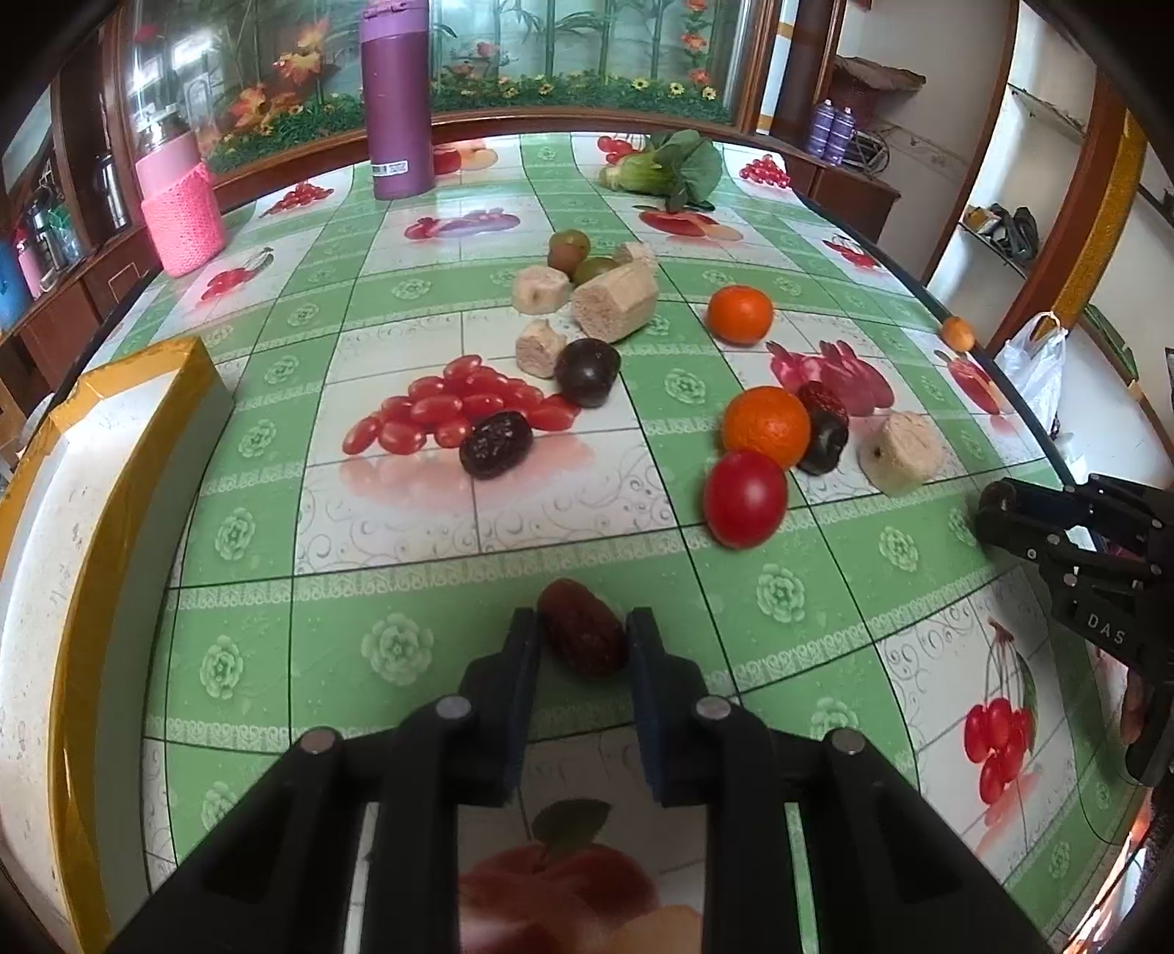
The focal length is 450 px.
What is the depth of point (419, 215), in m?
0.300
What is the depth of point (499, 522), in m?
0.148
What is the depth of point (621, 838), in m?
0.095
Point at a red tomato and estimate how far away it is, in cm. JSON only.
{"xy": [743, 501], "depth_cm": 13.4}
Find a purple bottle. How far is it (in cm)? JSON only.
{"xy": [409, 170], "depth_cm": 31.0}
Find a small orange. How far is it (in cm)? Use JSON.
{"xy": [768, 422], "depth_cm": 14.8}
